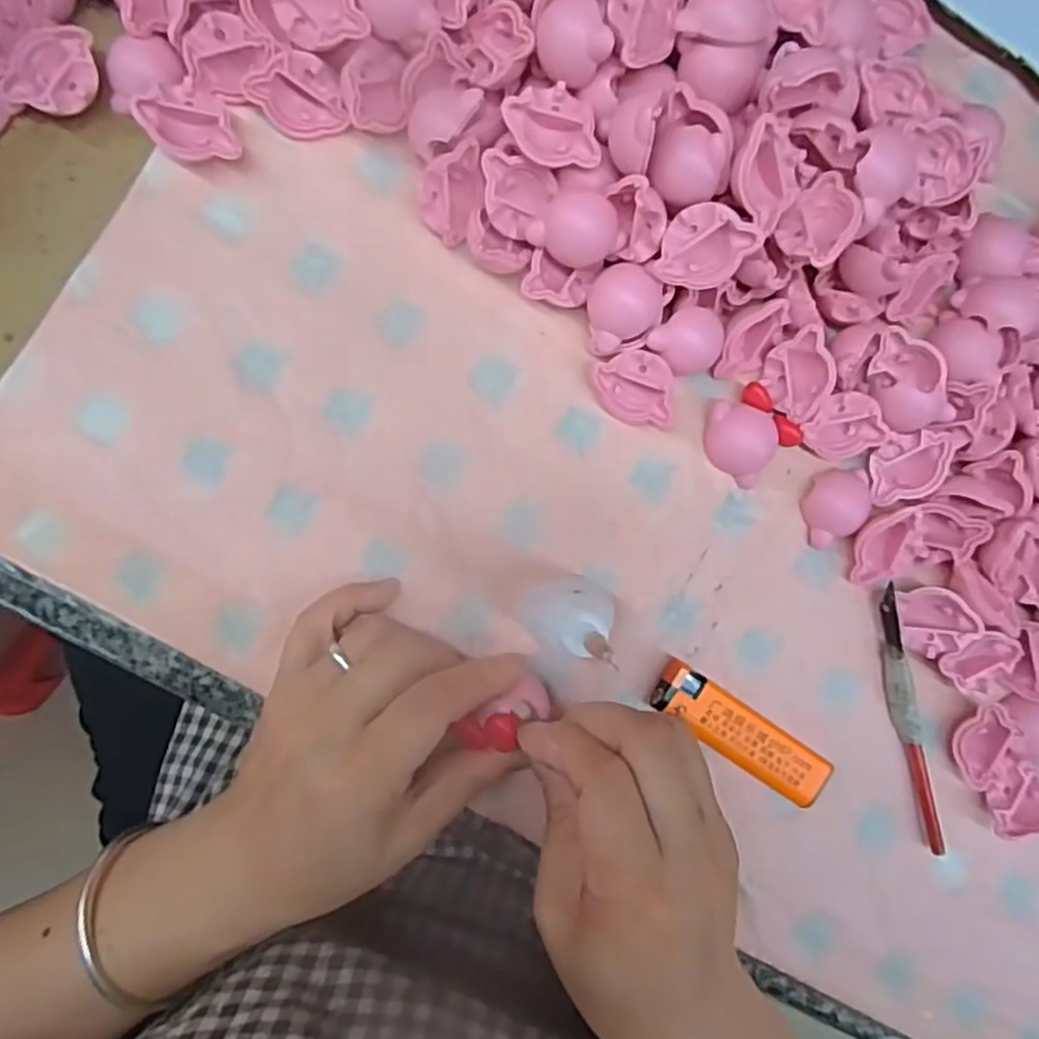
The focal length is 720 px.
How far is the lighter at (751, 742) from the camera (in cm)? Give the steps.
Opposite edges: (658, 678), (822, 790)
Physical span parallel to the image plane ~ 8.2 cm
Apparent span = sqrt((822 - 658)**2 + (790 - 678)**2) = 199 px
Distance = focal length * physical span / apparent span = 720 * 8.2 / 199 = 29.7 cm
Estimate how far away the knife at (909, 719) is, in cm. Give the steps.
Opposite edges: (882, 593), (933, 855)
Physical span parallel to the image plane ~ 11.4 cm
Apparent span = sqrt((933 - 882)**2 + (855 - 593)**2) = 267 px
Distance = focal length * physical span / apparent span = 720 * 11.4 / 267 = 30.7 cm
